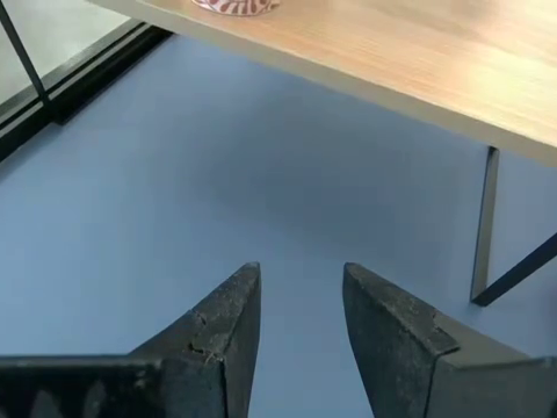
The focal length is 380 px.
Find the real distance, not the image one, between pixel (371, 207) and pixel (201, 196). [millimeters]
149 mm.
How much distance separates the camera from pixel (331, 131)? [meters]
0.386 m.
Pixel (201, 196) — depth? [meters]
0.320 m.
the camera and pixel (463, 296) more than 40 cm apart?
No.
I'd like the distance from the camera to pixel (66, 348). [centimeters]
23.7 cm.
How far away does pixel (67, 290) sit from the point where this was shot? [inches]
10.2 in.
